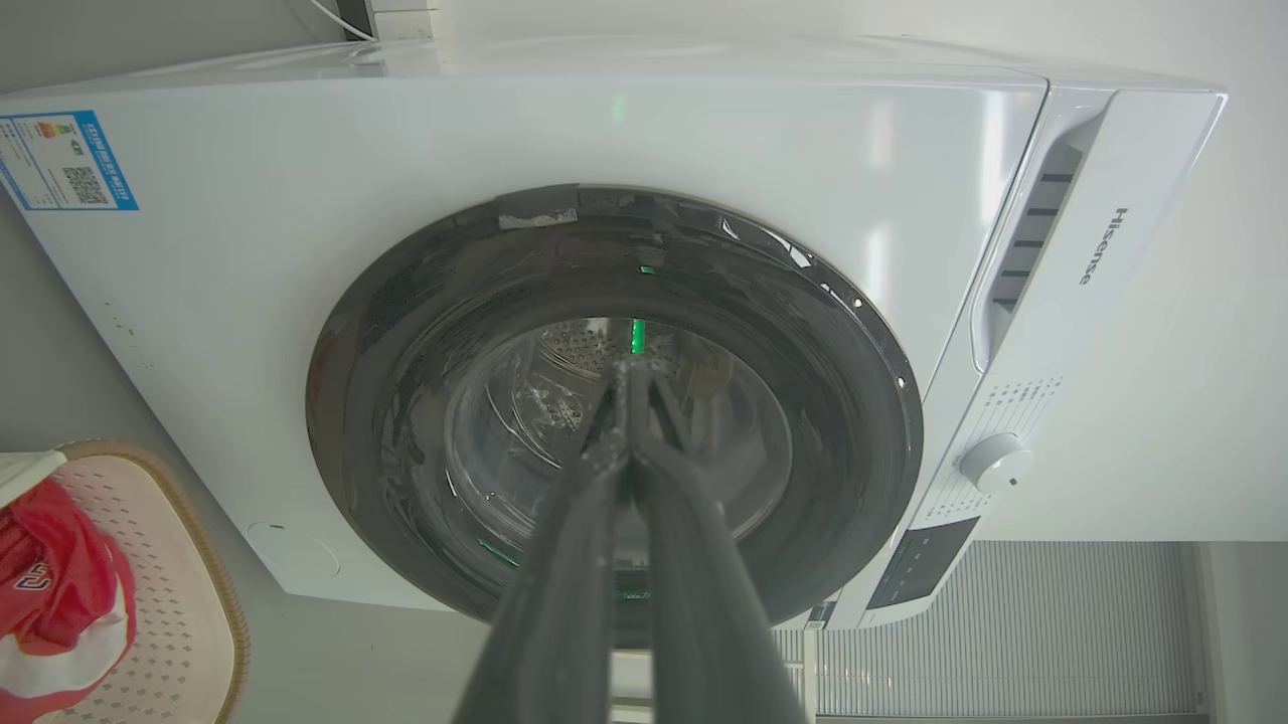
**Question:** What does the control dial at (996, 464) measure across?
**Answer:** Around 2 in across.

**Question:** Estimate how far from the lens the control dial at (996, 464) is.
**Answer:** 17 in, roughly.

